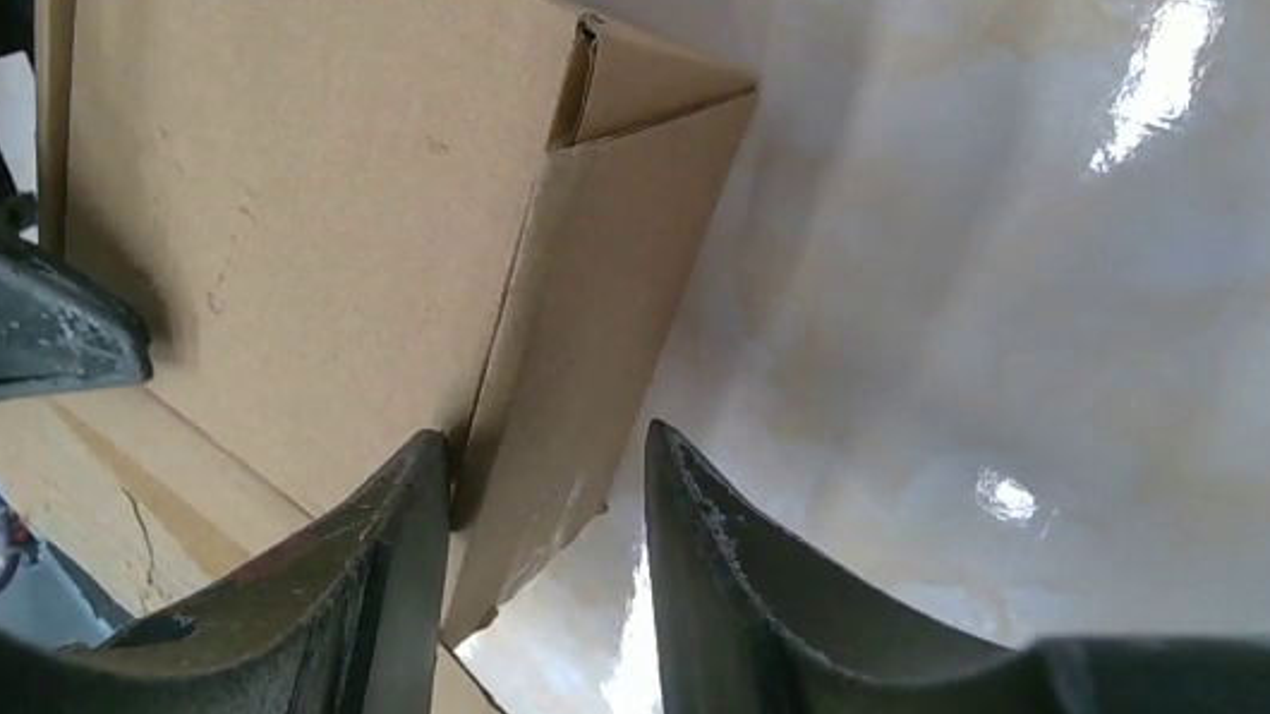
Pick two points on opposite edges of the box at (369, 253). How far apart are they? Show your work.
Actual span ≈ 12.7 cm
Opposite edges: (41, 104), (647, 380)
Apparent span = sqrt((647 - 41)^2 + (380 - 104)^2) = 666 px
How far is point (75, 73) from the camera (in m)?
0.173
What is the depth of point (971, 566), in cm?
15.5
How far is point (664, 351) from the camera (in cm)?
18.9
